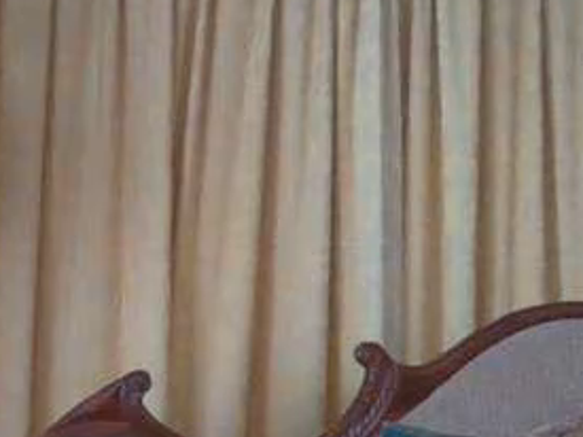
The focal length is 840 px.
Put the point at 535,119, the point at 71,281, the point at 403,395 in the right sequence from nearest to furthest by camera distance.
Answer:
the point at 403,395 → the point at 71,281 → the point at 535,119

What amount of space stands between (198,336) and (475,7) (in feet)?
4.363

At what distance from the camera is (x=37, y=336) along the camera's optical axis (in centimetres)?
242.1

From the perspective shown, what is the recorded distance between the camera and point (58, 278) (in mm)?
2449

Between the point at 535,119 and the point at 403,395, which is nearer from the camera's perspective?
the point at 403,395

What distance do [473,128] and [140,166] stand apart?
3.380ft

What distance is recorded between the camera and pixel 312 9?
2.631m

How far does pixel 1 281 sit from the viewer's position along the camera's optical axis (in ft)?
7.893

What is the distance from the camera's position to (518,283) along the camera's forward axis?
272.7 cm

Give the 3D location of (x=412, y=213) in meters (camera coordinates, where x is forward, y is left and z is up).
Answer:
(2.667, -0.360, 0.014)

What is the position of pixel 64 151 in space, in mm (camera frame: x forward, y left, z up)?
(2473, 687, 204)

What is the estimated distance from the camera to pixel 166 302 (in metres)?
2.467

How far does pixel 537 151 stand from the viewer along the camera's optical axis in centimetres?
275.5

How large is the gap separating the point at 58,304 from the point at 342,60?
3.743ft

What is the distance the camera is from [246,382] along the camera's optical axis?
8.262 ft

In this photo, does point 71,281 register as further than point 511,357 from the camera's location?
Yes

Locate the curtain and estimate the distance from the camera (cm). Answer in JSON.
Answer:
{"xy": [270, 151], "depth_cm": 258.9}

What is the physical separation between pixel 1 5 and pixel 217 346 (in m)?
1.231
